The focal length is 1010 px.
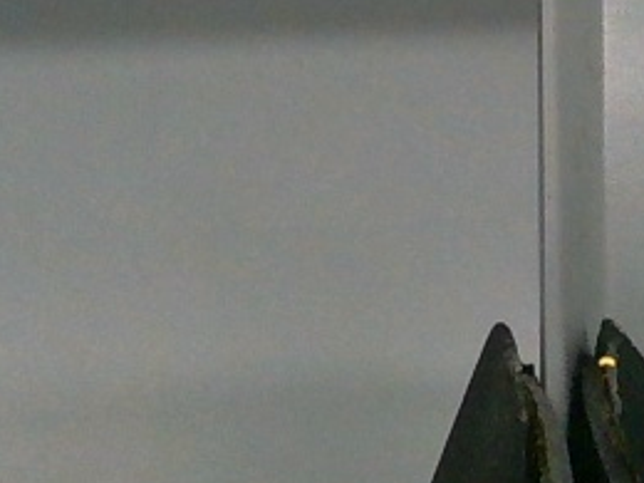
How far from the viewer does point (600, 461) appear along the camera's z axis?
0.080 m

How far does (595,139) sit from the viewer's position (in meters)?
0.110

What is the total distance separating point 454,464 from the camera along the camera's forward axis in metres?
0.078

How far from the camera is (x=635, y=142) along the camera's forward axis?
10.8cm

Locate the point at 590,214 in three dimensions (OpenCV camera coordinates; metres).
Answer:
(0.029, -0.003, 0.107)

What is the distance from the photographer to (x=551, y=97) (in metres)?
0.118

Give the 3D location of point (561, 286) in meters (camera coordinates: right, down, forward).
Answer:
(0.025, 0.005, 0.103)

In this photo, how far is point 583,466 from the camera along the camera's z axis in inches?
3.42

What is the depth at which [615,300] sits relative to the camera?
107mm

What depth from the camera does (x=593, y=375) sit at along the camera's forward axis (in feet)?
0.281

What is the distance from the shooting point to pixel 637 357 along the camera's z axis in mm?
86
